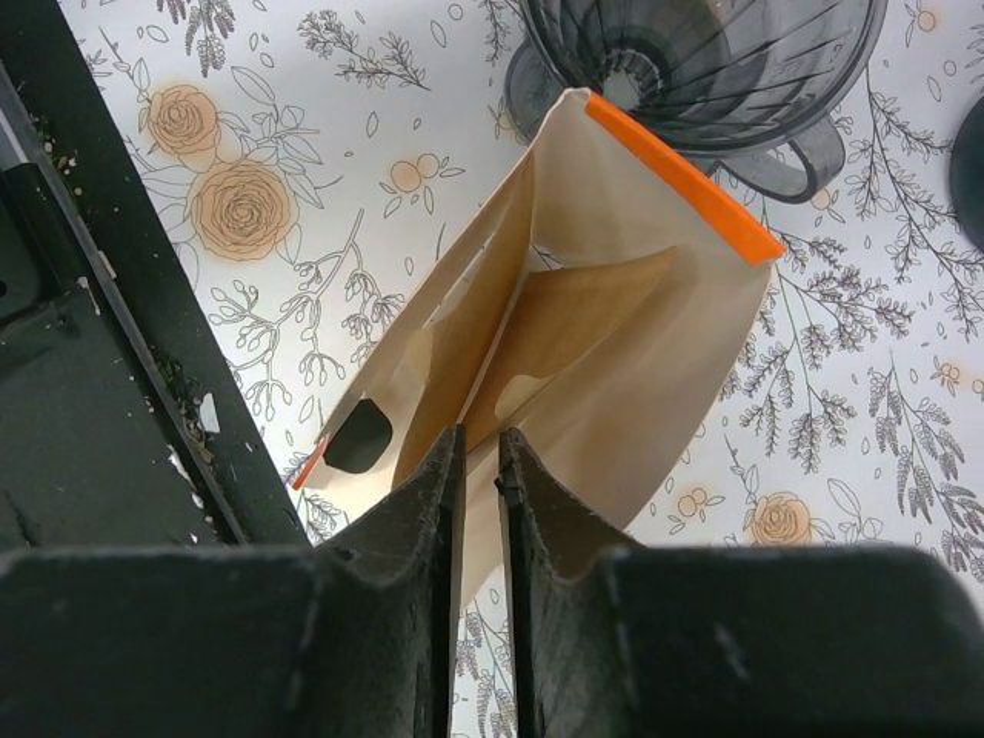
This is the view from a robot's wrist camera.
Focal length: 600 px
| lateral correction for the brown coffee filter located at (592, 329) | Right. |
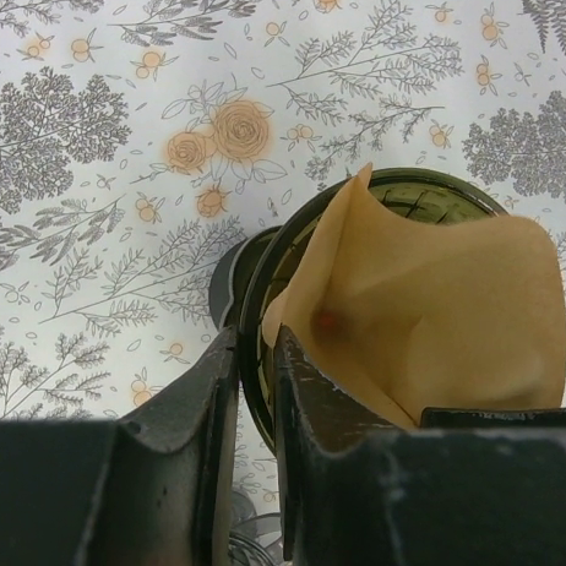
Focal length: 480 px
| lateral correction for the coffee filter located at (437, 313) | Right. |
